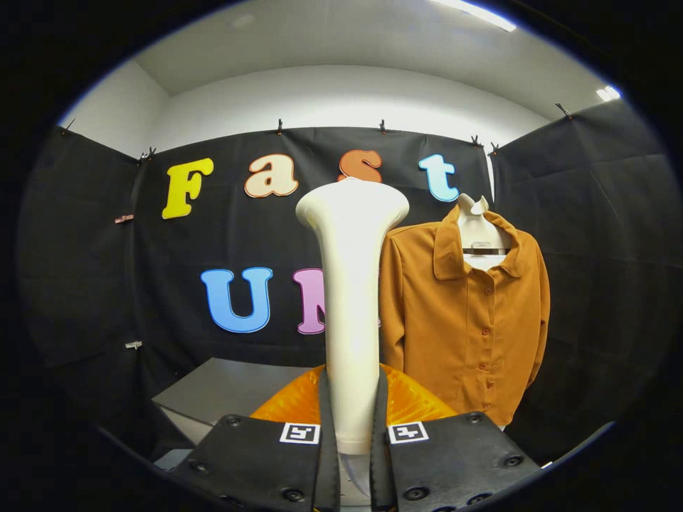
camera to pixel (390, 149) distance pls
about 1.003 metres
I'd like to know the distance between pixel (171, 237) and pixel (284, 396).
about 1.089 metres
does the camera sit more than 0.5 metres from pixel (471, 261)
(Y/N)
N
Need to know how much deeper pixel (487, 128) is than pixel (403, 321).
about 0.682 metres
